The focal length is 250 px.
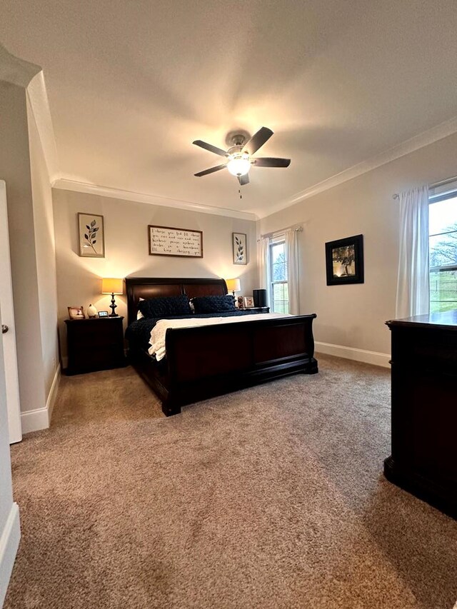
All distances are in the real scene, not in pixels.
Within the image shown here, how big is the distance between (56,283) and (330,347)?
452 centimetres

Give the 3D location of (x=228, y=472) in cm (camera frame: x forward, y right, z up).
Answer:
(154, 0, -103)

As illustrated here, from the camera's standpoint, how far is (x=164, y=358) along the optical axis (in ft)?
7.89

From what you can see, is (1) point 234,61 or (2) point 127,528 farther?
(1) point 234,61

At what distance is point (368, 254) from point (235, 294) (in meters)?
2.73

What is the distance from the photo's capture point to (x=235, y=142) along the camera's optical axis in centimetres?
293

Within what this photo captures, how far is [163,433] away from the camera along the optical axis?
6.55ft

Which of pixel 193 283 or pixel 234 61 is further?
pixel 193 283

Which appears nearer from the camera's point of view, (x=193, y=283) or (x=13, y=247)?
(x=13, y=247)

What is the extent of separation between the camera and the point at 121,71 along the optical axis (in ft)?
6.56

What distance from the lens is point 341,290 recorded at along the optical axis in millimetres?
4098

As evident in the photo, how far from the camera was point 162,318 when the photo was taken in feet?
11.8

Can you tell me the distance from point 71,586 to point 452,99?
434 centimetres

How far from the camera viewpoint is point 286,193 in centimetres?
464

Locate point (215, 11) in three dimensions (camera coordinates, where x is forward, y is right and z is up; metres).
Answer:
(1.59, -0.08, 1.86)

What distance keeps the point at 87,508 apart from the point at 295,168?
427 cm

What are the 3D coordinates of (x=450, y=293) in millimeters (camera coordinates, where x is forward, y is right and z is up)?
(2936, 2599, 134)

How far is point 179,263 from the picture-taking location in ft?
16.3

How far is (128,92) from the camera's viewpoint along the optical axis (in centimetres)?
220

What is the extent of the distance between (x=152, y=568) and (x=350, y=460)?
126cm

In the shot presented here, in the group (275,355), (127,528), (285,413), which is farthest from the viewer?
(275,355)

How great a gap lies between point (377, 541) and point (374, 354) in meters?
2.97

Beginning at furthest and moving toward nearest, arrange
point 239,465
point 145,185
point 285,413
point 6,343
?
point 145,185 → point 285,413 → point 6,343 → point 239,465
